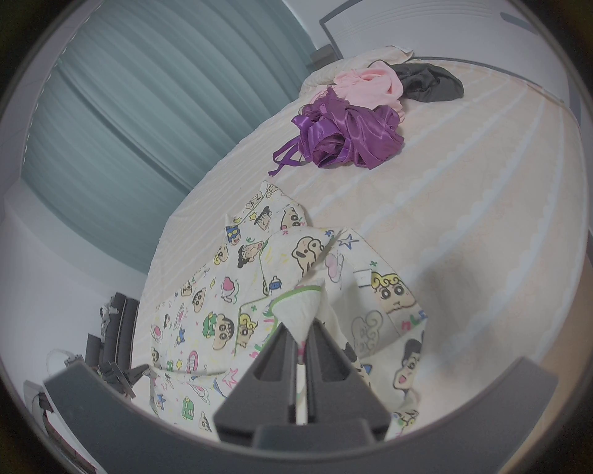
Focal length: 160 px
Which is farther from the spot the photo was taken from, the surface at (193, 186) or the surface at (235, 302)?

The farther one is the surface at (193, 186).

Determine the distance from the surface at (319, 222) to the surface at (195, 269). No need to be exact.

About 0.35 m.

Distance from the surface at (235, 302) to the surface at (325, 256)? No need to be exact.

That's roughly 0.15 m.

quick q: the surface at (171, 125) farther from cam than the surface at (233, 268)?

yes

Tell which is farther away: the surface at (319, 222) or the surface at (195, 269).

The surface at (195, 269) is further away.

